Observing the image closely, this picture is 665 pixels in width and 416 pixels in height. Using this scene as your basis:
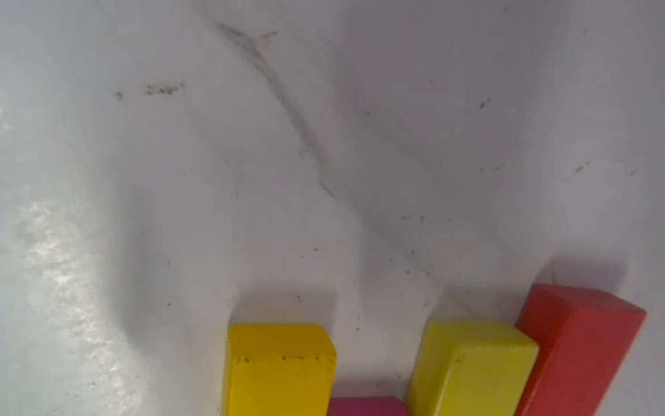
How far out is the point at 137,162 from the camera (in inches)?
3.59

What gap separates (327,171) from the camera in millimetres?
109

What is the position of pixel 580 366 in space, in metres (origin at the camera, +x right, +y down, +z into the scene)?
(0.073, 0.046, 0.139)

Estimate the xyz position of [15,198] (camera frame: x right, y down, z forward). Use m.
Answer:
(-0.078, -0.003, 0.082)

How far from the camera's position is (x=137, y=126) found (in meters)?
0.089

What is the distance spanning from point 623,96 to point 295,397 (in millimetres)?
121

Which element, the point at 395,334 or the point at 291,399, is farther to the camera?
the point at 395,334

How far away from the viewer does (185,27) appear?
8.8cm

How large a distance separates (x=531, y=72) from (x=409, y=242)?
0.169ft

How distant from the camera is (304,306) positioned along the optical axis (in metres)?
0.118

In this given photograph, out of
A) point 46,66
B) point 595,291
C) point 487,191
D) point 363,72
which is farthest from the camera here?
point 595,291

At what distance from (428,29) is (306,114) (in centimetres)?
3.5

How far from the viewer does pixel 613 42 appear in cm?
12.8

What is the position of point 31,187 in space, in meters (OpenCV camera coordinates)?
(-0.073, -0.005, 0.083)

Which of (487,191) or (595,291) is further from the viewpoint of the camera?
(595,291)

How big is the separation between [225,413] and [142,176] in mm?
67

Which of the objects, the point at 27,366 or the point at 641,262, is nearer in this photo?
the point at 27,366

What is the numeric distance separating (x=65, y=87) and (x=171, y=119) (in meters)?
0.025

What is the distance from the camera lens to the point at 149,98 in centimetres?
8.9

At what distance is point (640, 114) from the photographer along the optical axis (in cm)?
13.8

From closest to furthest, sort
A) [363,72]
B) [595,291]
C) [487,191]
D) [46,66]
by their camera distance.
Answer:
[46,66] → [363,72] → [487,191] → [595,291]

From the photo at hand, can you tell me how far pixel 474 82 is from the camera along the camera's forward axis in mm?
117

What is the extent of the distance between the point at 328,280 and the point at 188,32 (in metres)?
0.072
